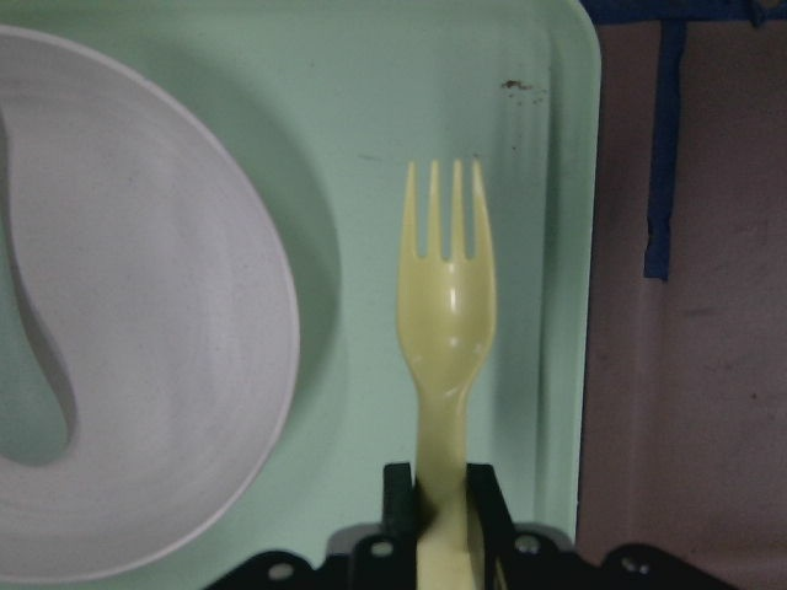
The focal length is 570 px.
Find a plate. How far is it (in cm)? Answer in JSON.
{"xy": [154, 269], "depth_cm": 21.7}
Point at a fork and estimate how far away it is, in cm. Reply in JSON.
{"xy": [446, 301], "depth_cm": 15.4}
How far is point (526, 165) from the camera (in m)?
0.220
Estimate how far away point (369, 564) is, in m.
0.108
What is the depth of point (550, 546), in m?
0.113
